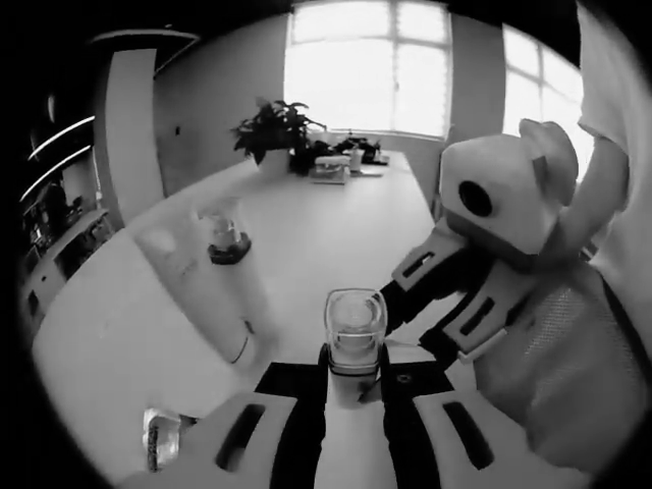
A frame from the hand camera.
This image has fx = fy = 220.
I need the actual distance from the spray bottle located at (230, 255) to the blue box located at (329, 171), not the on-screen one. About 24.7 in.
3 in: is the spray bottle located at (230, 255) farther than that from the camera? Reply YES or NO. YES.
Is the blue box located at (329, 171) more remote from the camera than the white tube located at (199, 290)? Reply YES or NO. YES.
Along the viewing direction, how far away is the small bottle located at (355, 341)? About 3.9 in.
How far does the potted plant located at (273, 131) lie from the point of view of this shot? About 27.7 in.
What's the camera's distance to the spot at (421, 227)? About 18.8 in.
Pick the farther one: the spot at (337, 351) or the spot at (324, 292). The spot at (324, 292).
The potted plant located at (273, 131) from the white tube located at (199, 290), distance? About 30.4 in.
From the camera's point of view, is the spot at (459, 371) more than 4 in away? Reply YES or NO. YES.
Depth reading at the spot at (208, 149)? About 82.2 in.
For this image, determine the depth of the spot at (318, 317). About 10.6 in.
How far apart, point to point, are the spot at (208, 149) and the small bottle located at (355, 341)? About 117.3 in.
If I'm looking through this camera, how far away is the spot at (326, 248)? About 15.9 in.
